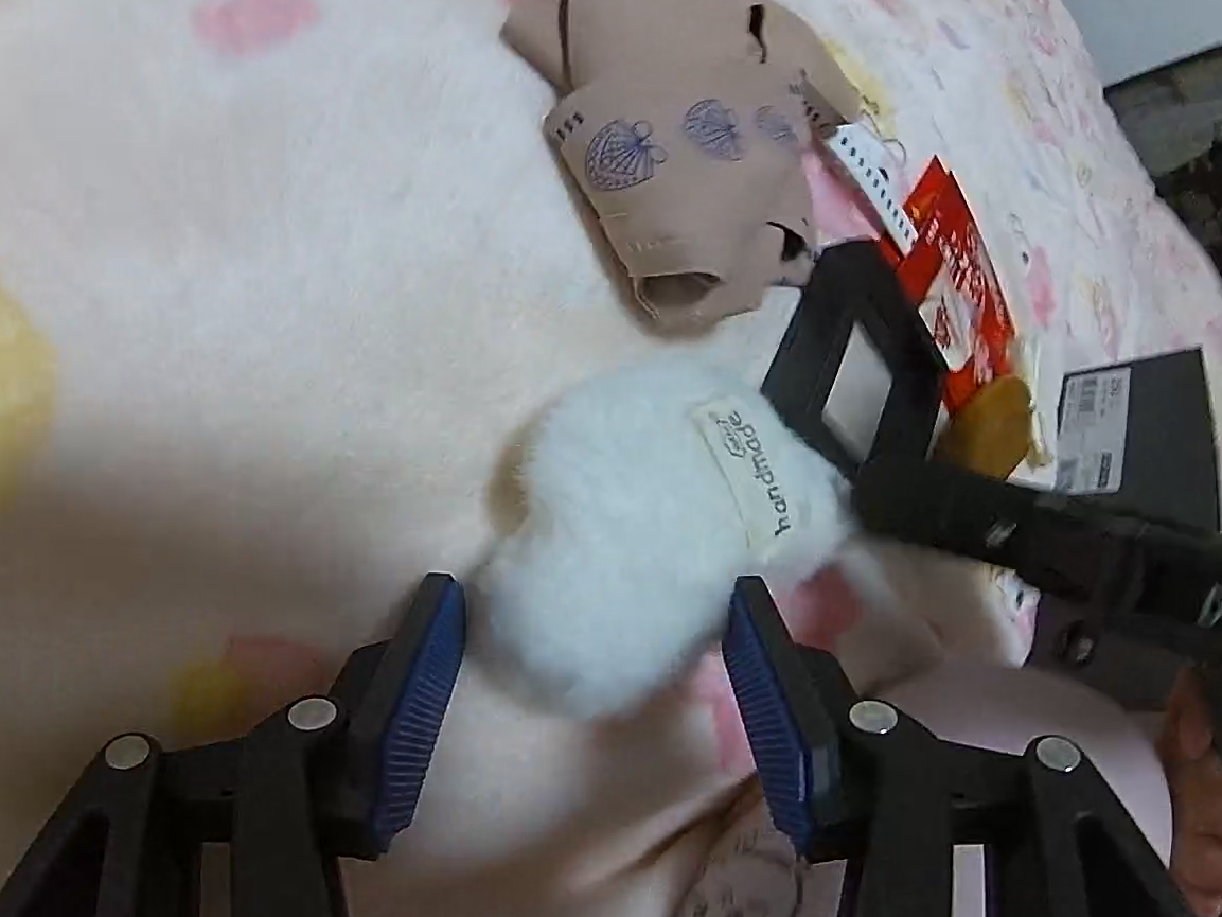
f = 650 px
Width of the white fluffy pouch please.
2.1 in

